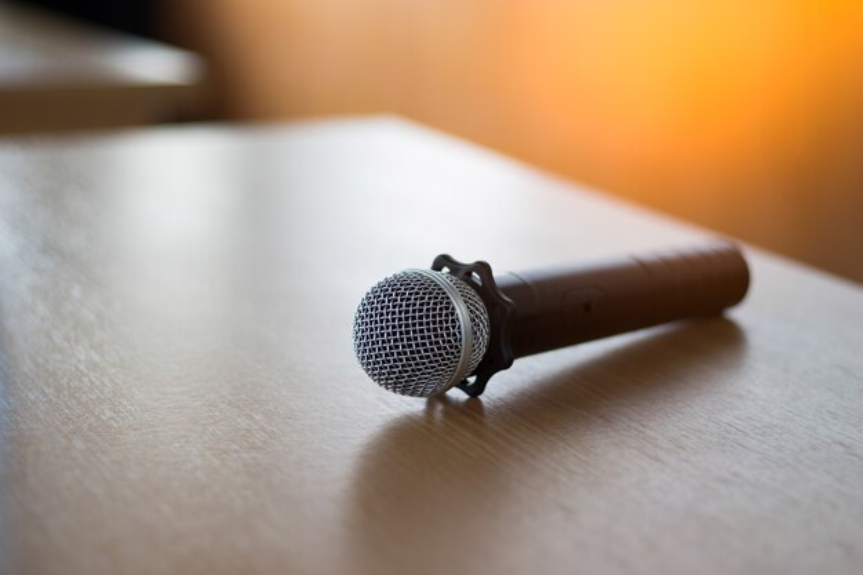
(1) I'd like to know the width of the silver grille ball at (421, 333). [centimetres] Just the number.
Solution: 5.2
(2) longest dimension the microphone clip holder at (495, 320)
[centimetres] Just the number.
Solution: 5.6
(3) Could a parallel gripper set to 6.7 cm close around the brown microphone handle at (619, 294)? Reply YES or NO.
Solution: YES
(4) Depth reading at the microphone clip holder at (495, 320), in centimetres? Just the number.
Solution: 77.6
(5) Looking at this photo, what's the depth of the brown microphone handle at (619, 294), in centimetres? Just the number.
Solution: 84.5
